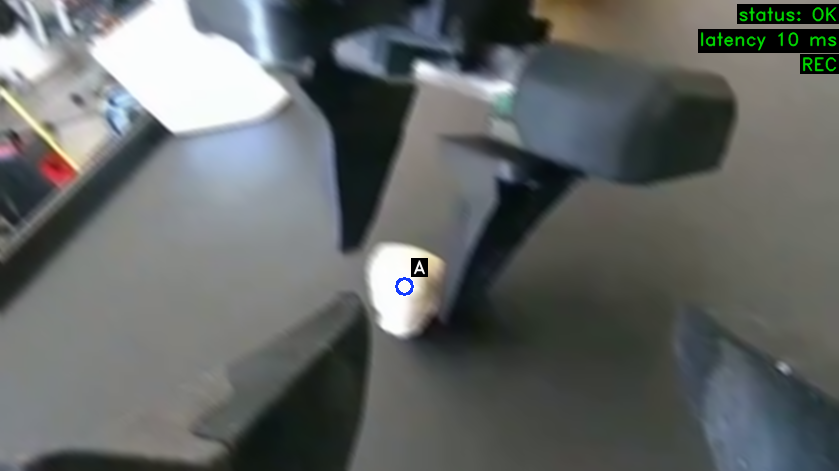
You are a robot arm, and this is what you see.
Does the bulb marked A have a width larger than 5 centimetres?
no
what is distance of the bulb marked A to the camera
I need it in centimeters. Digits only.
20.3
